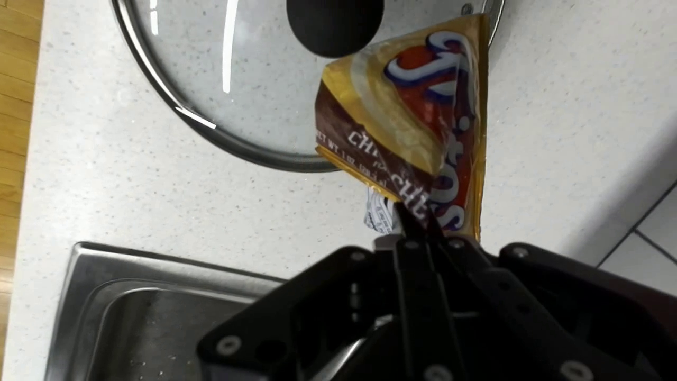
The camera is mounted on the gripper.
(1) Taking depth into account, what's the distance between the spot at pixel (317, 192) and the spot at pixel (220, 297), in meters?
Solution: 0.165 meters
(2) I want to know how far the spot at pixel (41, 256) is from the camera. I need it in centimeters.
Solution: 35.4 centimeters
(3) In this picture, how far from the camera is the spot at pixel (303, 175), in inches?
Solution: 14.1 inches
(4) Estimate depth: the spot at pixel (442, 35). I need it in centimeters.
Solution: 16.0 centimeters
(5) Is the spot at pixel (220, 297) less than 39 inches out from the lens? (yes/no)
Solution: yes
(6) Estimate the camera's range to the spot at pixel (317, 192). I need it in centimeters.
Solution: 37.0 centimeters
